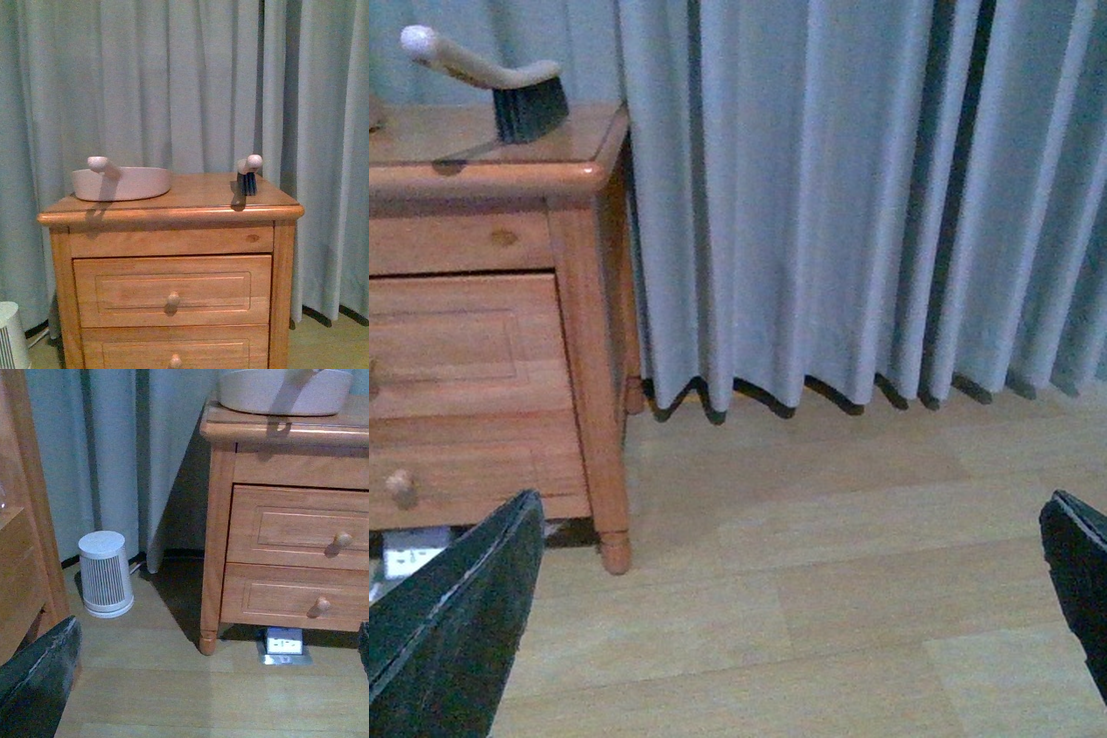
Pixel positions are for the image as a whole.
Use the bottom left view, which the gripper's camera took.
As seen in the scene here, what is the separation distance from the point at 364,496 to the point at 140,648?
547 mm

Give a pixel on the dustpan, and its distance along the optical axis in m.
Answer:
[284, 389], 0.525 m

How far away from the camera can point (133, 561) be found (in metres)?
1.039

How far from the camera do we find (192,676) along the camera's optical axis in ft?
2.364

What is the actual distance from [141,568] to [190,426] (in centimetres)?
43.1

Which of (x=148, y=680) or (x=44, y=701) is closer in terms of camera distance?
(x=44, y=701)

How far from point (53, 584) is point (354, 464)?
51.5cm

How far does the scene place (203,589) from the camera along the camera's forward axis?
0.681m

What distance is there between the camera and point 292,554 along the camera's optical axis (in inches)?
24.29

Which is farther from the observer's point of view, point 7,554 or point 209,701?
point 209,701

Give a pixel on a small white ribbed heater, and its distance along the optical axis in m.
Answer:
(105, 572), 0.813 m

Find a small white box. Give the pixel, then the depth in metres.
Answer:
[284,643], 0.765 metres

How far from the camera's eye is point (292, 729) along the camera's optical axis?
62.5 centimetres

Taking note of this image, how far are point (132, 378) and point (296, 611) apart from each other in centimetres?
62.4

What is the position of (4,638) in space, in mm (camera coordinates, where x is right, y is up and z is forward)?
(-228, -107, 439)

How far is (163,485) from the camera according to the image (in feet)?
2.904

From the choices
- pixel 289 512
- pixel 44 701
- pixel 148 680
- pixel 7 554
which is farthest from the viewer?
pixel 148 680

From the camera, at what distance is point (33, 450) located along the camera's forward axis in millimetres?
521

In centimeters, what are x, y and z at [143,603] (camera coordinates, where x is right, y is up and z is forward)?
(-10.6, -13.2, 91.5)

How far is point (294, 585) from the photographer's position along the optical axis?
0.654m
